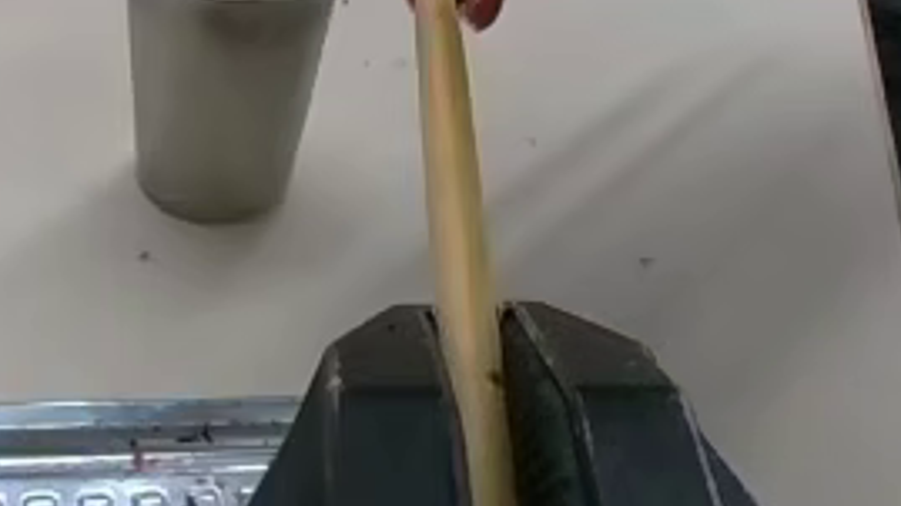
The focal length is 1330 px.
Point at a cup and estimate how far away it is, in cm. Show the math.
Location: (222, 65)
Edges: (132, 56), (322, 40)
Apparent span = √((322 − 132)² + (56 − 40)²) = 191 px
Physical span ≈ 5.0 cm
Distance from the camera = focal length × physical span / apparent span = 1330 × 5.0 / 191 = 34.8 cm
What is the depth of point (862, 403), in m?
0.364
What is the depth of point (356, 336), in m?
0.087
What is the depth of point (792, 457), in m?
0.346
